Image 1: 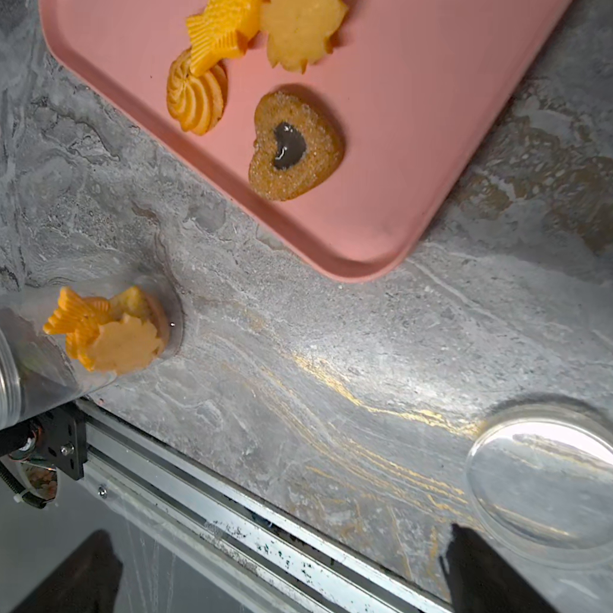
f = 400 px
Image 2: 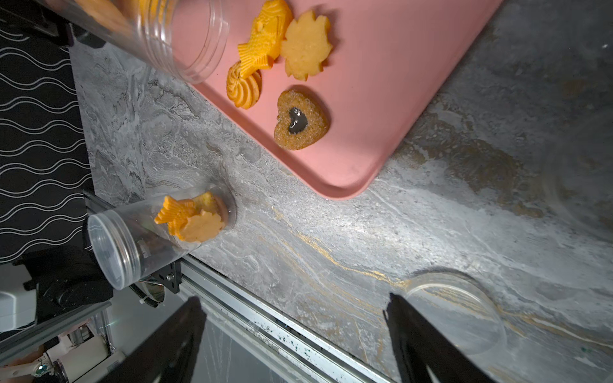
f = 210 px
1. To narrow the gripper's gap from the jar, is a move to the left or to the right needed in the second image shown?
left
